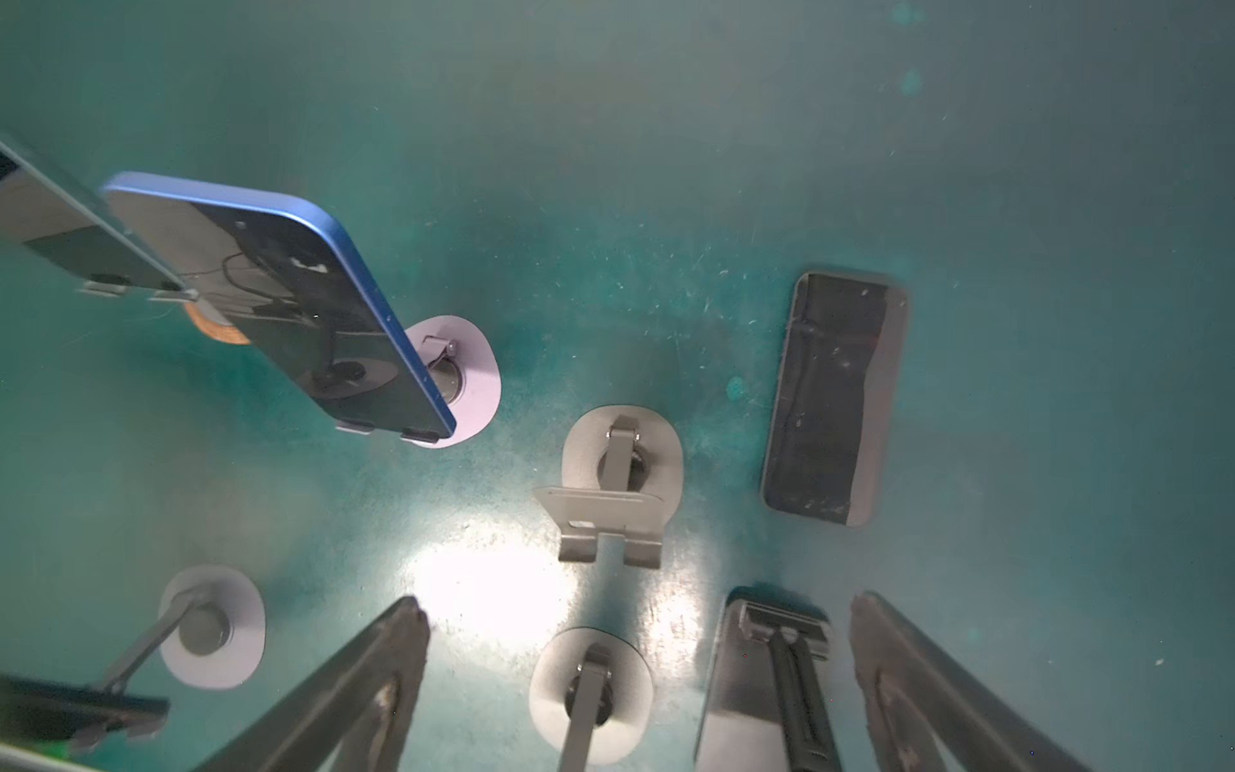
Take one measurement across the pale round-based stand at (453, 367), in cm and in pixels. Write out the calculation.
Real size ≈ 8.4 cm
Edges: (452, 315), (456, 443)
Size in the image = √((456 - 452)² + (443 - 315)²) = 128 px
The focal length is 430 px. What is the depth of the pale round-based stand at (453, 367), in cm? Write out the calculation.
Depth = focal length × real size / size in the image = 430 × 8.4 / 128 = 28.2 cm
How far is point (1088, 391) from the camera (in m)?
0.273
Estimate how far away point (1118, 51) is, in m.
0.272
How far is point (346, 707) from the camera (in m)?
0.066
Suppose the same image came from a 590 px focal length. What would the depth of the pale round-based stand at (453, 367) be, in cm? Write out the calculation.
Depth = focal length × real size / size in the image = 590 × 8.4 / 128 = 38.7 cm
